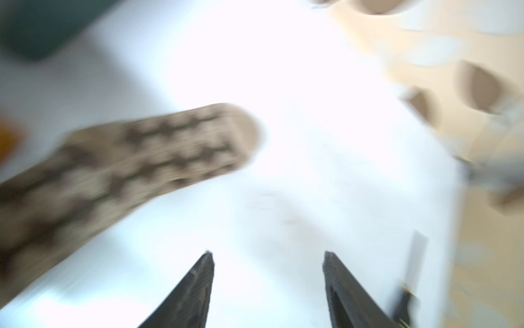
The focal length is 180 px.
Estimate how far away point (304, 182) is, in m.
0.273
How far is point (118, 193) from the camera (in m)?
0.182
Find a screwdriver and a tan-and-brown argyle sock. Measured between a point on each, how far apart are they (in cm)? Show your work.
Screwdriver: pixel (401, 313), depth ~ 24.8 cm
Tan-and-brown argyle sock: pixel (121, 163), depth ~ 18.9 cm
Gap in the image plane ~ 38.3 cm
Depth gap = 24.8 - 18.9 = 5.9 cm
Distance = sqrt(gap in the image plane**2 + depth gap**2) = sqrt(38.3**2 + 5.9**2) = 38.8 cm
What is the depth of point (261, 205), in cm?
24.1
